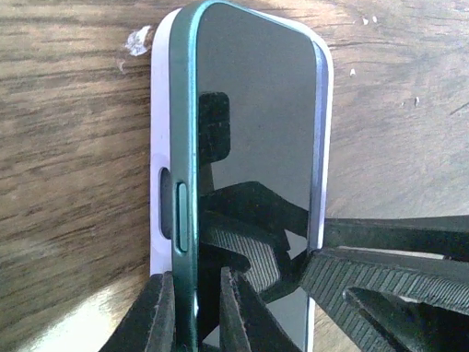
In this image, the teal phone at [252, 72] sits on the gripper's right.
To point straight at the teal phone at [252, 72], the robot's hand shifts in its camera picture up.
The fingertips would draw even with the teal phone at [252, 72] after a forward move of 2.9 centimetres.
